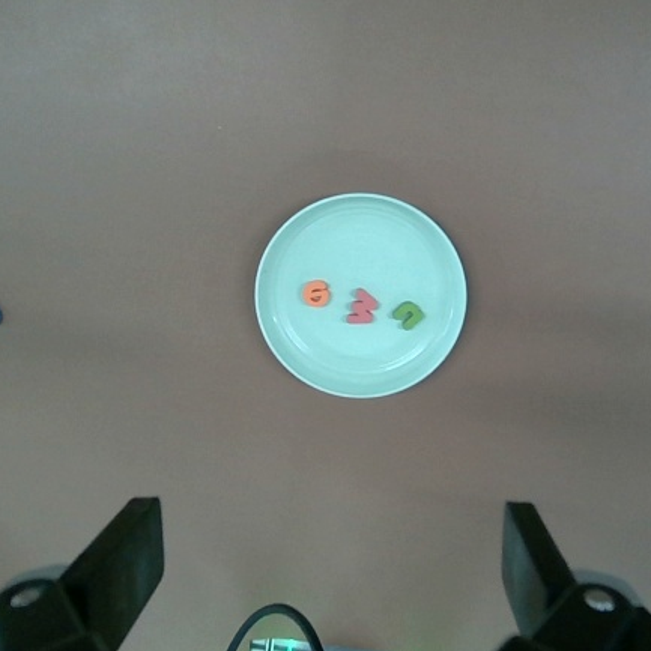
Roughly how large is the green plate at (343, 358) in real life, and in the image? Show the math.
True size ≈ 19.9 cm
Edges: (254, 295), (466, 295)
Size in the image = 466 - 254 = 212 px
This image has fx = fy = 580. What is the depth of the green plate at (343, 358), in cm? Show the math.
Distance from the camera = focal length * true size / size in the image = 580 * 19.9 / 212 = 54.4 cm
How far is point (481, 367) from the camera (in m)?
0.59
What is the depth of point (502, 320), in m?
0.58
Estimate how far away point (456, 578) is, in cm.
65.2
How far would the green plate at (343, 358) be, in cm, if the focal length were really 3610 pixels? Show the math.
Distance from the camera = focal length * true size / size in the image = 3610 * 19.9 / 212 = 338.9 cm
